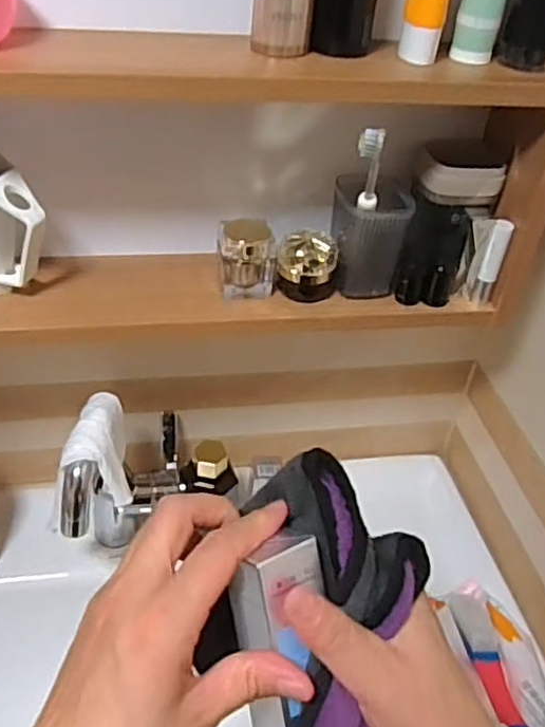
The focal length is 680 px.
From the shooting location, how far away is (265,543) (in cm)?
32.7

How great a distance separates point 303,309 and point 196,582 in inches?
13.07

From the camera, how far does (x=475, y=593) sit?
0.754 metres

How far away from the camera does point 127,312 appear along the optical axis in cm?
57.1

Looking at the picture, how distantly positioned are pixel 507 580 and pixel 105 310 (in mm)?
530

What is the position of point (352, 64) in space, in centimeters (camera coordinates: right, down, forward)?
(5.8, -21.8, 48.6)

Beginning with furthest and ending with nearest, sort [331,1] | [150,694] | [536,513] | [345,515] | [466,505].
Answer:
[466,505]
[536,513]
[331,1]
[345,515]
[150,694]

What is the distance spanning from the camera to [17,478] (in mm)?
790

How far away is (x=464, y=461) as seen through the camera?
870 mm

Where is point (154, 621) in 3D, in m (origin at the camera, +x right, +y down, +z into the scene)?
(-0.047, 0.101, 0.278)

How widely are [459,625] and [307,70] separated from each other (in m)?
0.548

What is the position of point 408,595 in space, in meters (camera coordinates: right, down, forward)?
(0.061, 0.104, 0.323)

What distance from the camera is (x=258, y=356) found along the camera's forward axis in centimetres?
76.7

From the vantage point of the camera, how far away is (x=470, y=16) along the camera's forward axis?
47.5 cm

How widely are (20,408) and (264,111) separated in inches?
16.36

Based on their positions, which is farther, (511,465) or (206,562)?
(511,465)

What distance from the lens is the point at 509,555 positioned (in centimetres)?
77.6

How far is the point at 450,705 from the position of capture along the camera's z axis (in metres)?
0.314

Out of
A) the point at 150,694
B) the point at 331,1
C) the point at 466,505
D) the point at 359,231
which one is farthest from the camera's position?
the point at 466,505

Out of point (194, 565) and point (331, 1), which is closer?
point (194, 565)

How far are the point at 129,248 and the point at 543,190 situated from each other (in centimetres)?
35.5

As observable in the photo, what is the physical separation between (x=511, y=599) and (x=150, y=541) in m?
0.585
